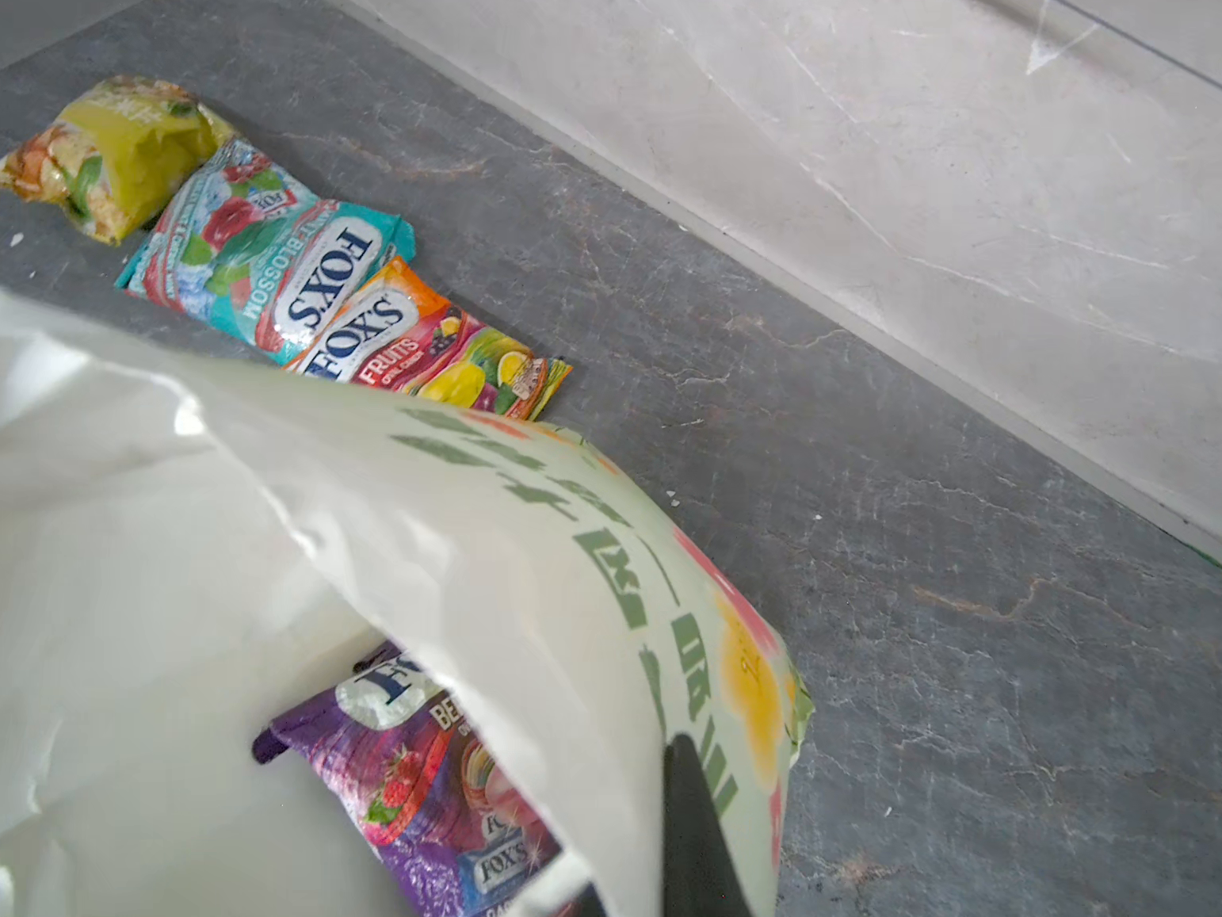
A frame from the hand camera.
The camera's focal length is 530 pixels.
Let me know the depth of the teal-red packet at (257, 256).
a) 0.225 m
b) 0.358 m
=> b
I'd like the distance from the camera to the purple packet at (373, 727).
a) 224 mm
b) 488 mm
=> a
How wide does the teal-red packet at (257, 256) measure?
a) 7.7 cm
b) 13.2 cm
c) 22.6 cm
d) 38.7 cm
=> b
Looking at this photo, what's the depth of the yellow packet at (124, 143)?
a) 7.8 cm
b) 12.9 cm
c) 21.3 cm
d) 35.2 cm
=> d
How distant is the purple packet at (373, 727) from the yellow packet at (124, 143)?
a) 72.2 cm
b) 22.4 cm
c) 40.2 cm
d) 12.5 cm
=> c
